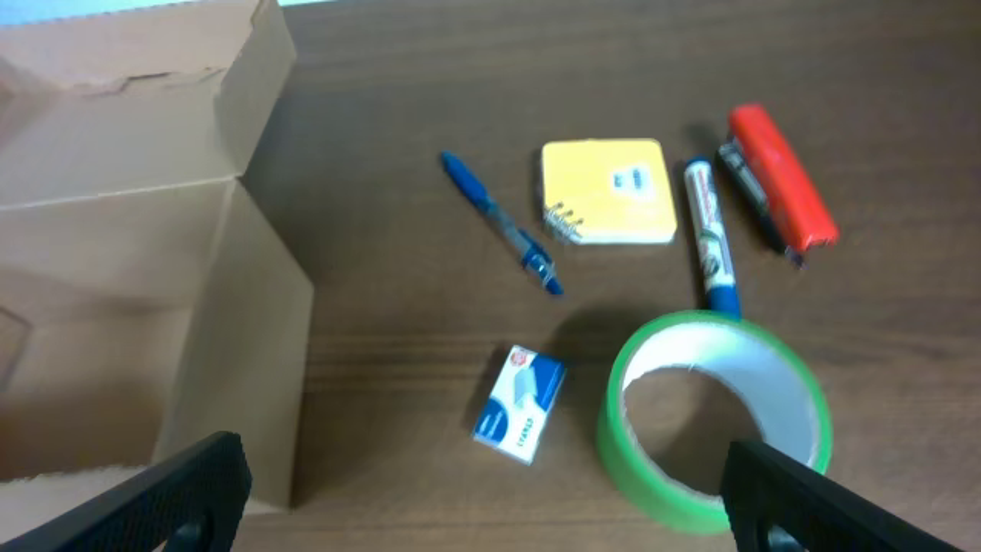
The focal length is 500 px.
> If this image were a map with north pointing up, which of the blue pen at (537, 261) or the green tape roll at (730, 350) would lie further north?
the blue pen
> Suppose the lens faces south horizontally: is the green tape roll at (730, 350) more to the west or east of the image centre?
west
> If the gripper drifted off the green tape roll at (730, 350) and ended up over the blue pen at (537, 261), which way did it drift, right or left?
left
